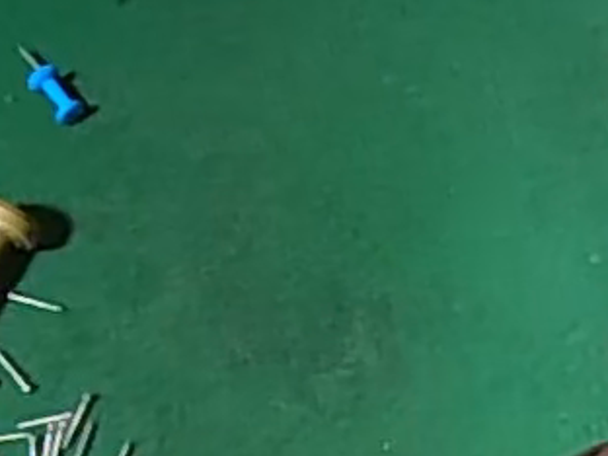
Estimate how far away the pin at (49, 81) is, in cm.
27.1
